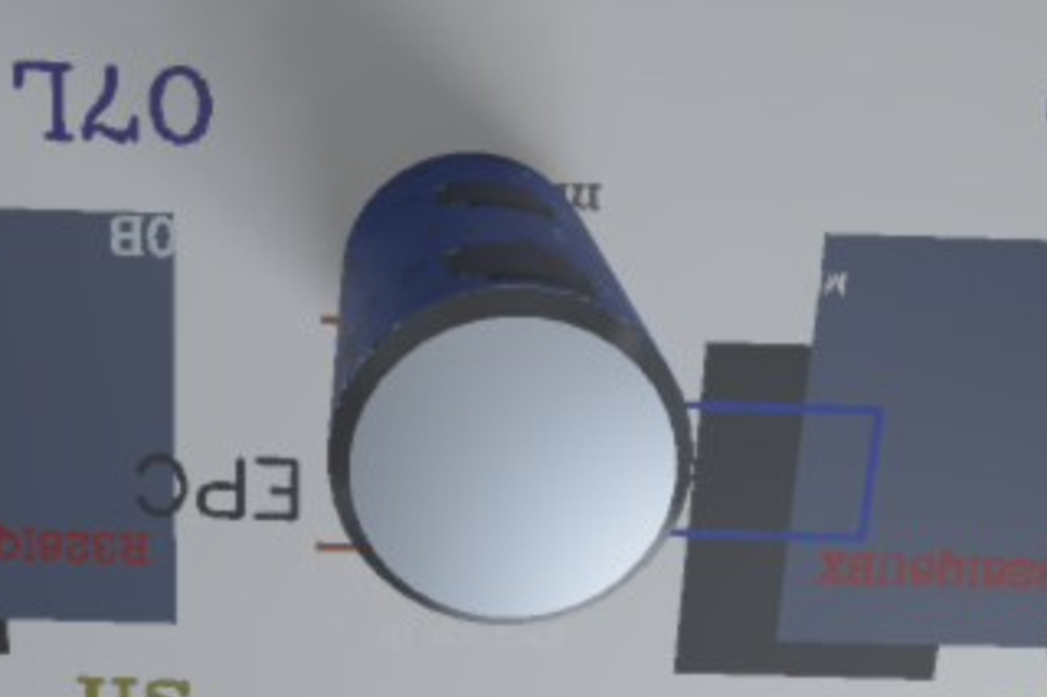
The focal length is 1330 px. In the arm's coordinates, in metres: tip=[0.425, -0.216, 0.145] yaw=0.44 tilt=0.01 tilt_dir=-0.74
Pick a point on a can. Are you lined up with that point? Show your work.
Can: pixel (498, 400)
Spot straight below the gripper: (416, 140)
Offset right in the image: about 0.010 m
Offset up in the image: about -0.023 m
Image right, in the arm's axes = (cos(yaw), sin(yaw)) = (cos(0.44), sin(0.44)) = (0.905, 0.426)
Image up, in the arm's axes = (-sin(yaw), cos(yaw)) = (-0.426, 0.905)
Move = offset right * image right + offset up * image up = 0.010 * (0.905, 0.426) + (-0.023) * (-0.426, 0.905) = (0.019, -0.017) m
Goal = tip + move = (0.425, -0.216) + (0.019, -0.017) = (0.444, -0.233) m
Distance to move = sqrt(0.019^2 + (-0.017)^2) = 0.025 m
Lined up (within 0.02 m)? 0.025 >= 0.02, so no
